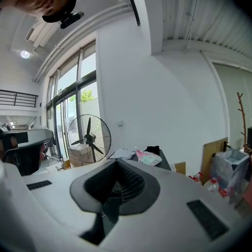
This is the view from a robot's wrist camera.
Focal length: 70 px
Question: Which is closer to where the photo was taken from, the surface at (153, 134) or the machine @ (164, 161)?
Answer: machine @ (164, 161)

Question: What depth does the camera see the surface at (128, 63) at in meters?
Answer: 1.25

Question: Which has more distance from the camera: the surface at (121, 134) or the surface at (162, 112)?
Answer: surface at (121, 134)

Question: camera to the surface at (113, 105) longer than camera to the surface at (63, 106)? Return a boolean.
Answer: false

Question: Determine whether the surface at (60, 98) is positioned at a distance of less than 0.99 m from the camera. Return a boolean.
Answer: false

